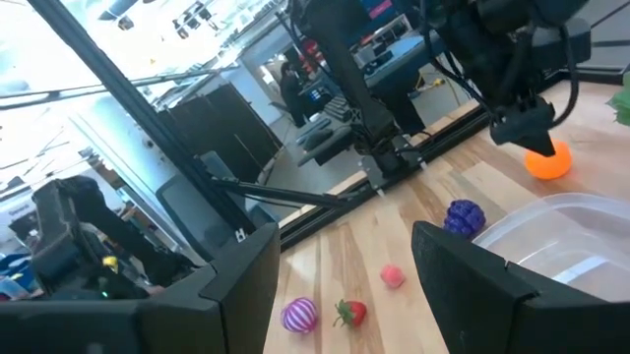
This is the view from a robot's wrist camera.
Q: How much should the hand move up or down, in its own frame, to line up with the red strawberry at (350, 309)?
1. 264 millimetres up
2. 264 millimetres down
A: 2. 264 millimetres down
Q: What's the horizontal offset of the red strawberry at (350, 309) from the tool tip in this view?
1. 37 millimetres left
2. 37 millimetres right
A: 2. 37 millimetres right
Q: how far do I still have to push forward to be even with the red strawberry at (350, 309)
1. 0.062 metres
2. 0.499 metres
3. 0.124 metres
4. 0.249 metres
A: 4. 0.249 metres
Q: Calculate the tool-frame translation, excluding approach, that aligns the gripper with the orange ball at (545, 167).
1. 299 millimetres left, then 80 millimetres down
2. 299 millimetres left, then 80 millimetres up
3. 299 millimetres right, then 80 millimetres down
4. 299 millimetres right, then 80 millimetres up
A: 3. 299 millimetres right, then 80 millimetres down
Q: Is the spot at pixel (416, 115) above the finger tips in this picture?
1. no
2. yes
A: 2. yes
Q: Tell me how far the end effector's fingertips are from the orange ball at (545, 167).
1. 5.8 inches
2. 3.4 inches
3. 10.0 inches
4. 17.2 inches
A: 4. 17.2 inches
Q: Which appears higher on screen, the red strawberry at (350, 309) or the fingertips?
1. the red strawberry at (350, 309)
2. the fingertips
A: 2. the fingertips
